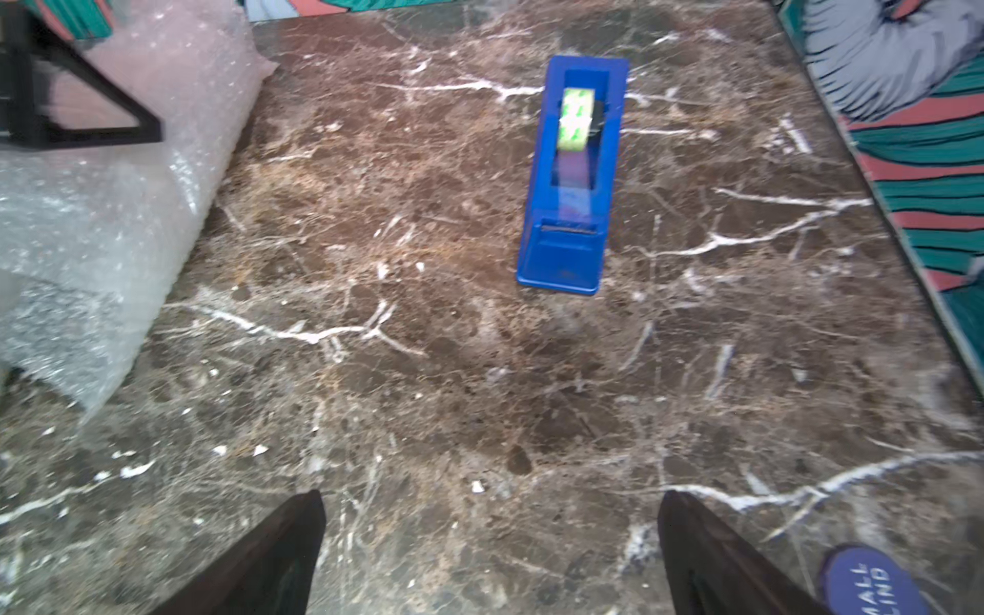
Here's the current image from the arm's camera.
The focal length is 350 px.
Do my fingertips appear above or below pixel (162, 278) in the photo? In the photo, the fingertips are below pixel (162, 278).
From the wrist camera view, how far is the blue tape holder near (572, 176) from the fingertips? 20.0 centimetres, roughly.
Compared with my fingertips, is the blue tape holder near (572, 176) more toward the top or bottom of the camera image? The blue tape holder near (572, 176) is nearer the top of the camera image than the fingertips.
